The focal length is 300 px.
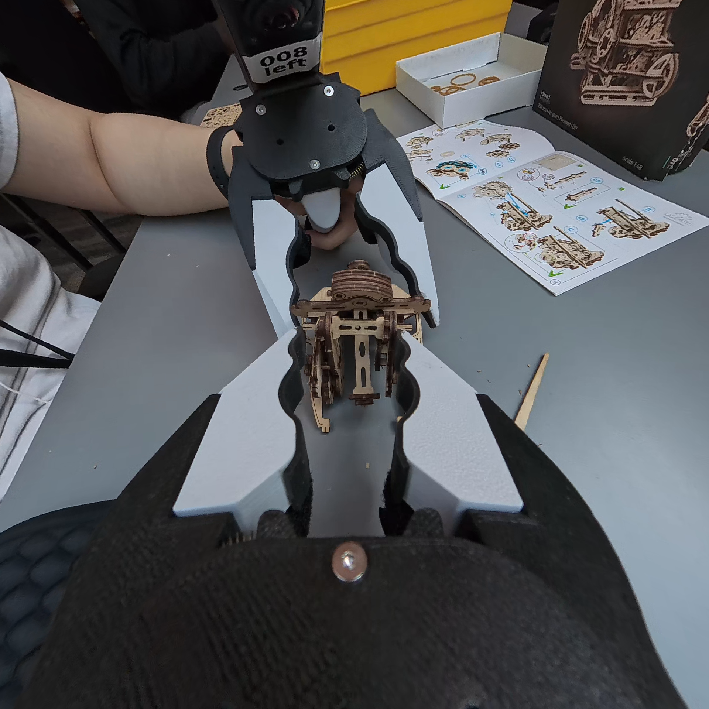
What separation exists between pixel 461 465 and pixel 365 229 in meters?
0.168

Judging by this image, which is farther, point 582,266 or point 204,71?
point 204,71

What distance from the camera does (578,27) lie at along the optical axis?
11.12 inches

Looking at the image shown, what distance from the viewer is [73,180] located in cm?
30.0

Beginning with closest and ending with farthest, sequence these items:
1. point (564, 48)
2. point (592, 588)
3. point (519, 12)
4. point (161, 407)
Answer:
point (592, 588) < point (161, 407) < point (564, 48) < point (519, 12)

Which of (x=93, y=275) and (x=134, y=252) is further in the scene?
(x=93, y=275)

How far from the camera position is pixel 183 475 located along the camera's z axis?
0.068 meters

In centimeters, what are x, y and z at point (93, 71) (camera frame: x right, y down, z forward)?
(-78.1, -84.8, 89.0)

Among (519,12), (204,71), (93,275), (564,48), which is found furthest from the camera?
(204,71)

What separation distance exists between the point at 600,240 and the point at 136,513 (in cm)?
31.4

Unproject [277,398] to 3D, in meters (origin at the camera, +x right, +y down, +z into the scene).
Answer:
(-0.023, 0.013, 0.090)

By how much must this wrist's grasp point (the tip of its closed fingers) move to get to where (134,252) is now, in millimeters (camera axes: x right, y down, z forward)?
(-239, -98, 173)

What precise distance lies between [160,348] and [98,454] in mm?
84

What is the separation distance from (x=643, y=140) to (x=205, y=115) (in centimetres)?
63.4

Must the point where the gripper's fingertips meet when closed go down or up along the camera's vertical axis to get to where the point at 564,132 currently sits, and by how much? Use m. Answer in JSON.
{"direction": "up", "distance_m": 0.231}

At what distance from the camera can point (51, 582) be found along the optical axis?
13.9cm

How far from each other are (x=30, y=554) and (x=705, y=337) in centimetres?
38.3

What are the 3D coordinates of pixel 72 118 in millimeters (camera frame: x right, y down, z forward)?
(-274, -230, 290)

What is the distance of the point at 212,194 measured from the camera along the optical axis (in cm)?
30.6

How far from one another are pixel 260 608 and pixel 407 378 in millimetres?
71

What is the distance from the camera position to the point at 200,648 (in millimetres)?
41

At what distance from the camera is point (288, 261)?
17.6cm

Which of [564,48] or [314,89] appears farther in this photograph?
[564,48]

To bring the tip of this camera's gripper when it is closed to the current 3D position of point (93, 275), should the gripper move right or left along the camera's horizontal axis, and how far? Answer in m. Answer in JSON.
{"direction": "left", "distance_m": 0.449}

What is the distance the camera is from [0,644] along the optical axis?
12.9cm

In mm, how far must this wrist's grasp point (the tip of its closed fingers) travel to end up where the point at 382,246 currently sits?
93

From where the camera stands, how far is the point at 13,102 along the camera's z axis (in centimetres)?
25.5
